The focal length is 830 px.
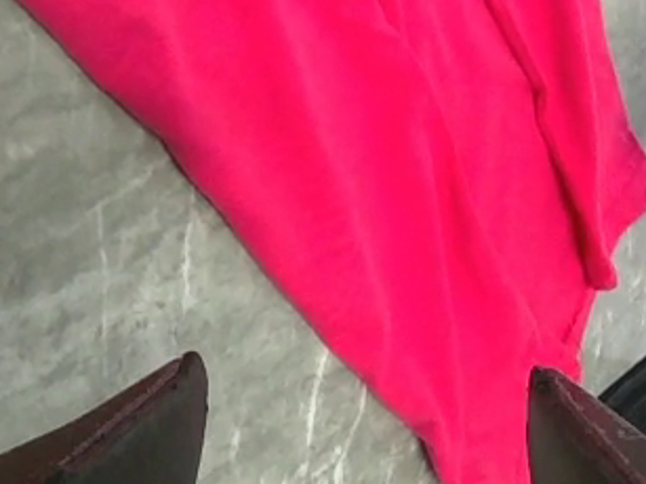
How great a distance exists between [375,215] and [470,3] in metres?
0.11

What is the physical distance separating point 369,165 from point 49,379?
13.5cm

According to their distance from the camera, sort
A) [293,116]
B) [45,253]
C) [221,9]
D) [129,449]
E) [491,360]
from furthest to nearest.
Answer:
[491,360] > [293,116] > [221,9] > [45,253] > [129,449]

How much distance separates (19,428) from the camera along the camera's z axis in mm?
227

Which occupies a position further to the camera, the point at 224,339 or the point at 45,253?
the point at 224,339

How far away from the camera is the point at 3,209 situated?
21.8 cm

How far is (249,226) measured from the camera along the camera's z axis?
27.0 cm

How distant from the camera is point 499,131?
1.240ft

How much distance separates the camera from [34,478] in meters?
0.09

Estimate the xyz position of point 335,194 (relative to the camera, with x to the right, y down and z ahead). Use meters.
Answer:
(0.005, -0.016, 0.288)

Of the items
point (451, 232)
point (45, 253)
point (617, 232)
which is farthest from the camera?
point (617, 232)

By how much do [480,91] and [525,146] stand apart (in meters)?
0.05

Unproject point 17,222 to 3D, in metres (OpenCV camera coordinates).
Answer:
(-0.079, -0.005, 0.221)

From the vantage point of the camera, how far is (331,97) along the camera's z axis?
0.29m

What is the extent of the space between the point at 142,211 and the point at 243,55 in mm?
56

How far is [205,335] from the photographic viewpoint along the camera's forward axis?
26.9 centimetres

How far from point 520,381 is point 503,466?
0.04 m

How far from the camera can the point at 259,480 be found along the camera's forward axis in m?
0.29

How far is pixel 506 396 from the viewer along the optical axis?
39.8 centimetres

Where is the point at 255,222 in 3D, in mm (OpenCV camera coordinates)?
(-21, -6, 271)

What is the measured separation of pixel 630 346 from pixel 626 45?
0.19 m

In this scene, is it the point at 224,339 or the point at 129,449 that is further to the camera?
the point at 224,339

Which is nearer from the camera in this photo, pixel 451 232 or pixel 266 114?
pixel 266 114
